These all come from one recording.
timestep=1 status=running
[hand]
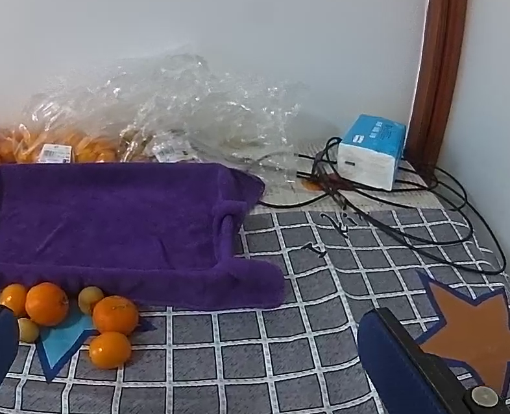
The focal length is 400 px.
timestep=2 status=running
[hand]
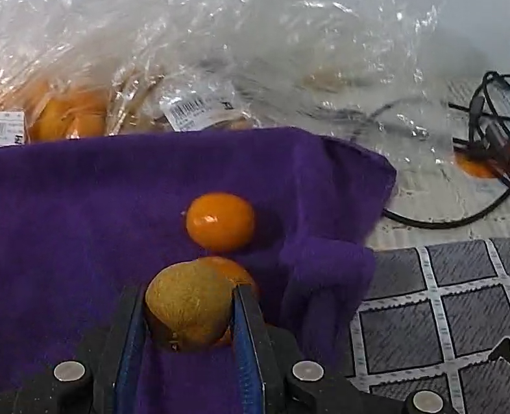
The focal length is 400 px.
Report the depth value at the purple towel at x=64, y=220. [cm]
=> 23.8cm
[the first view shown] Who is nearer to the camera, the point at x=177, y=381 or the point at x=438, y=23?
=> the point at x=177, y=381
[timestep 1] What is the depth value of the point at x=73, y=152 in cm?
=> 54.0cm
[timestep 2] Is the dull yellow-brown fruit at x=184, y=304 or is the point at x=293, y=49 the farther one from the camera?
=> the point at x=293, y=49
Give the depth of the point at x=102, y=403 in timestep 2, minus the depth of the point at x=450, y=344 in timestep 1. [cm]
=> -28.2cm
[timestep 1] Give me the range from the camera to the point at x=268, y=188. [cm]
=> 55.6cm
